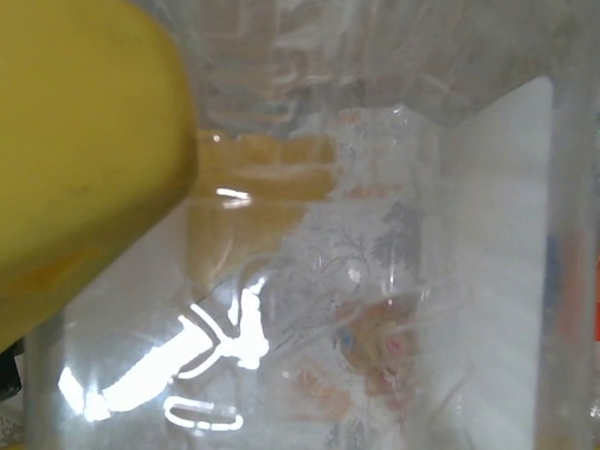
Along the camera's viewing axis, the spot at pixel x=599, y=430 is 25.5 cm out.
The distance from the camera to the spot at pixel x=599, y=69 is 46.9 cm.
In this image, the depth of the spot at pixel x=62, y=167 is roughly 3.2 cm.
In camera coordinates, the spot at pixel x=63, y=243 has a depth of 3.2 cm.
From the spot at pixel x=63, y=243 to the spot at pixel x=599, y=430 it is 30.9 cm.
